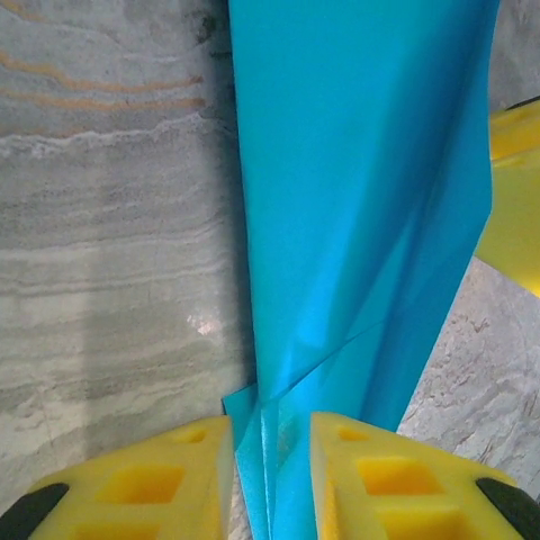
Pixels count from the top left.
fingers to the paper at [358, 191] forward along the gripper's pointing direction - 3cm
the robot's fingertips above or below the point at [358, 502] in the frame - above
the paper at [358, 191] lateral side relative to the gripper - right
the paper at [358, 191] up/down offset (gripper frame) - 4cm up
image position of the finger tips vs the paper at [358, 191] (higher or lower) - lower
